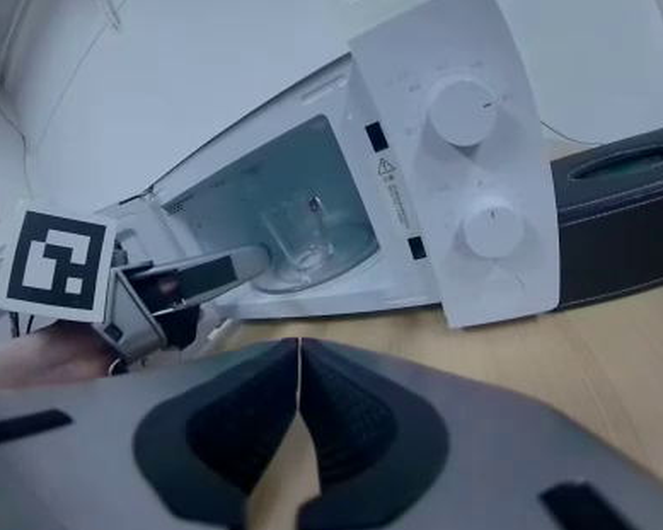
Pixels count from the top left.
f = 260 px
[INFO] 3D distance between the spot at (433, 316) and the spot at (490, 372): 87 mm
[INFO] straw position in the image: not found
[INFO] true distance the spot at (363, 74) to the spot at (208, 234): 355 mm
